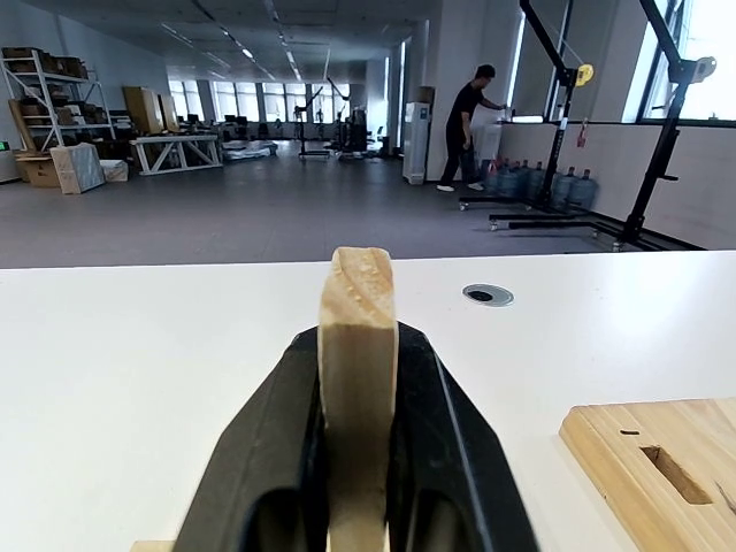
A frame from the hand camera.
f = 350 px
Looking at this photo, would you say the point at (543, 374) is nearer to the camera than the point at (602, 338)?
yep
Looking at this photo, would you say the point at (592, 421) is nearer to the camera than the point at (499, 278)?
yep
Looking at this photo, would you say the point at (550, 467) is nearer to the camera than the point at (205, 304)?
yep
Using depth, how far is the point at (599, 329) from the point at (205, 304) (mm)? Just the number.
415
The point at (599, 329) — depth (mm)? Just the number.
352
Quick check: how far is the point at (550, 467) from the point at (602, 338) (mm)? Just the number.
182
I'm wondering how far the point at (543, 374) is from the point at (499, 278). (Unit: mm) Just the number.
196
